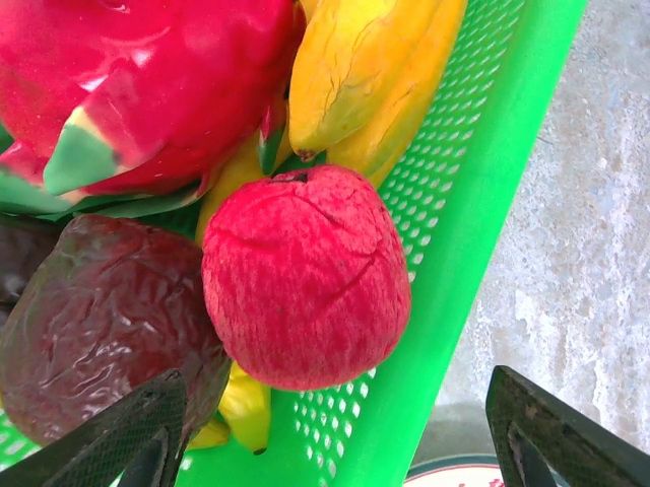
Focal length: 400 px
For someone standing opposite the camera and facing it, is the red fruit at (x=306, y=275) to their left or right of the dark maroon fruit at (x=103, y=325)? Answer: left
With x set to the yellow fruit at (x=366, y=71)'s center column, would img[:, :x] contain the pink dragon fruit at (x=133, y=91)'s center? Answer: yes
From which side of the photo should a sideways-moving cover start so that the pink dragon fruit at (x=133, y=91) stays visible longer than the yellow fruit at (x=366, y=71), left or right? Answer: right
From the camera's view, which way would the dark maroon fruit at (x=103, y=325) have to be slid to move it away from the gripper, right or left? Answer: left
With y measured upward from the image's bottom edge, is the y of the yellow fruit at (x=366, y=71) less than the y of the dark maroon fruit at (x=103, y=325)? Answer: no
